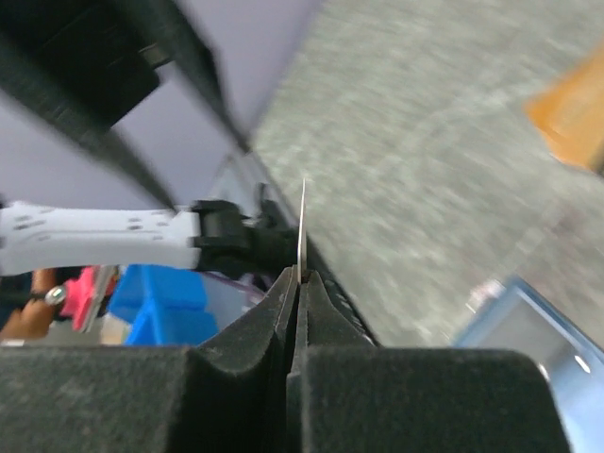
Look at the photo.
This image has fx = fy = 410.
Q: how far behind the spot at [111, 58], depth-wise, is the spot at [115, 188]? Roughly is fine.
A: 556mm
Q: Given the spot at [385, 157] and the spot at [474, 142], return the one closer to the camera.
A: The spot at [474, 142]
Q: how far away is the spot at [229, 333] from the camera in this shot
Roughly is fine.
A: 86mm
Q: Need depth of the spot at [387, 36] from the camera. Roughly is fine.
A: 513mm
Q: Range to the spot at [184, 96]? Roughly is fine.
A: 696mm
